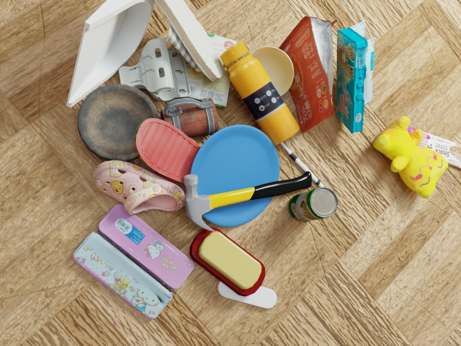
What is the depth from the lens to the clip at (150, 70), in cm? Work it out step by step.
Edge pixels: (118, 70), (186, 70)
Actual size across the view ≈ 14.4 cm
Apparent size = 186 − 118 = 68 px
Focal length ≈ 440 px
Depth = focal length × actual size ÷ apparent size = 440 × 14.4 ÷ 68 = 93.2 cm
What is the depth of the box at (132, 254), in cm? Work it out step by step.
Edge pixels: (89, 234), (171, 299)
Actual size across the view ≈ 21.4 cm
Apparent size = √((171 − 89)² + (299 − 234)²) = 105 px
Depth = focal length × actual size ÷ apparent size = 440 × 21.4 ÷ 105 = 89.7 cm
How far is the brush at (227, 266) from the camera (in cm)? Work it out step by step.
Edge pixels: (195, 237), (260, 286)
Actual size across the view ≈ 17.4 cm
Apparent size = √((260 − 195)² + (286 − 237)²) = 81 px
Depth = focal length × actual size ÷ apparent size = 440 × 17.4 ÷ 81 = 94.5 cm
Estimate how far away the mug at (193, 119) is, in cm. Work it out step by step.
Edge pixels: (161, 114), (216, 114)
Actual size across the view ≈ 11.9 cm
Apparent size = 216 − 161 = 55 px
Depth = focal length × actual size ÷ apparent size = 440 × 11.9 ÷ 55 = 95.2 cm
